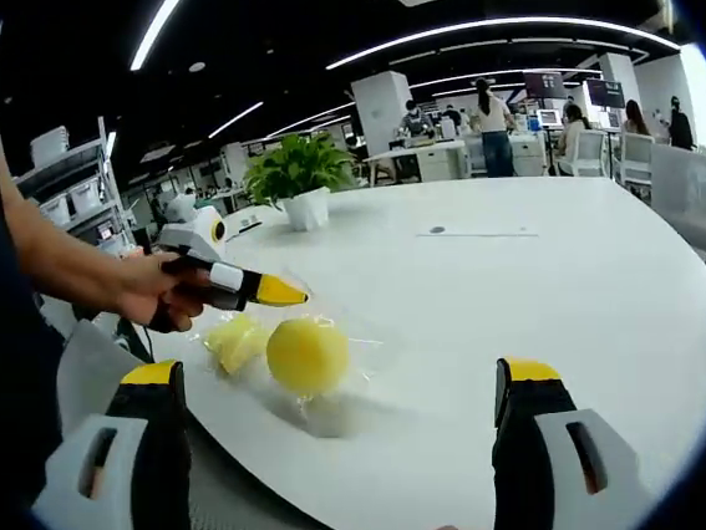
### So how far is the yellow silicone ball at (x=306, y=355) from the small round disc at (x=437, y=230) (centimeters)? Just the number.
47.5

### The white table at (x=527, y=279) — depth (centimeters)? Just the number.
35.4

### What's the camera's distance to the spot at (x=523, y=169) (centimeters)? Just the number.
239.5

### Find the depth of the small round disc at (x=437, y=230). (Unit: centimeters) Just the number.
60.7

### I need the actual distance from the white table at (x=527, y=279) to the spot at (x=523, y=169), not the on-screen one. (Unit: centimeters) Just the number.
286.1

